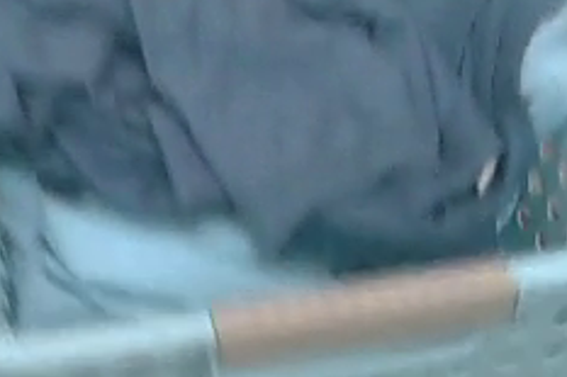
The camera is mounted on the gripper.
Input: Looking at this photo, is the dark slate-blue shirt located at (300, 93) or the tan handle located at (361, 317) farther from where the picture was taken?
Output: The dark slate-blue shirt
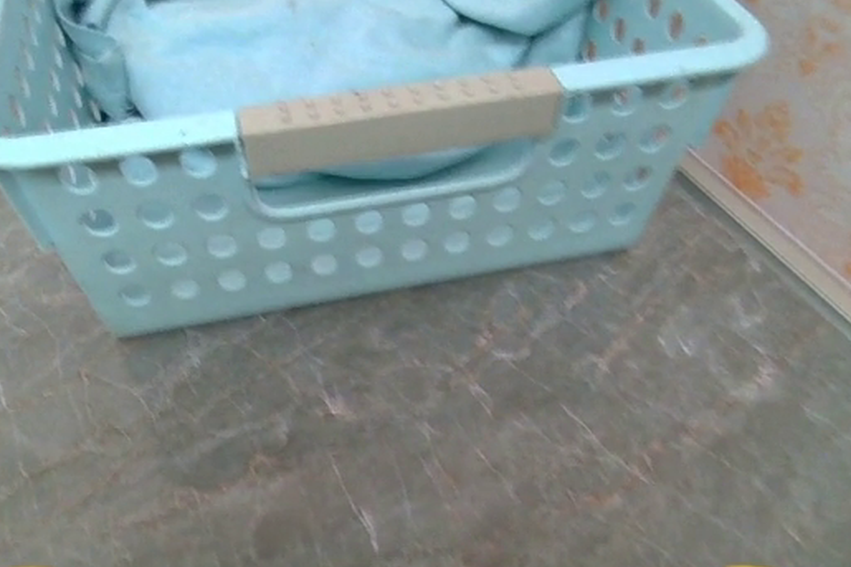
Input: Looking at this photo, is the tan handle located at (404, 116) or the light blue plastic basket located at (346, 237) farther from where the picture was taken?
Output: The light blue plastic basket
